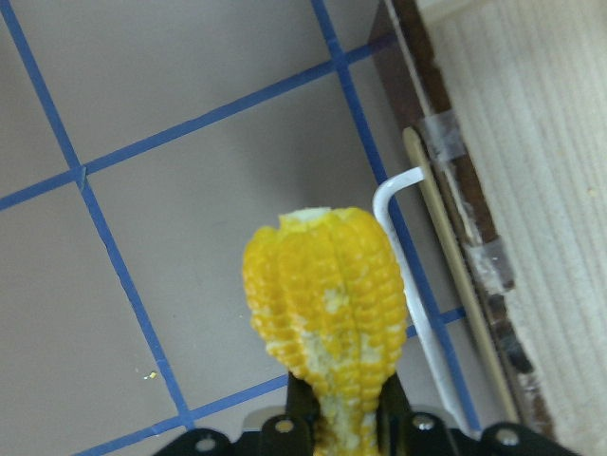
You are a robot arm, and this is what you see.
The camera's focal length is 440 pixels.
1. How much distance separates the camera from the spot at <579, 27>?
25.2 centimeters
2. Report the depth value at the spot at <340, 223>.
13.7 centimeters
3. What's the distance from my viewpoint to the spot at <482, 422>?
40.5 centimeters
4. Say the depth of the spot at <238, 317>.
39.4 centimeters
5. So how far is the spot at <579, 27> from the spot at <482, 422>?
33.2 centimeters
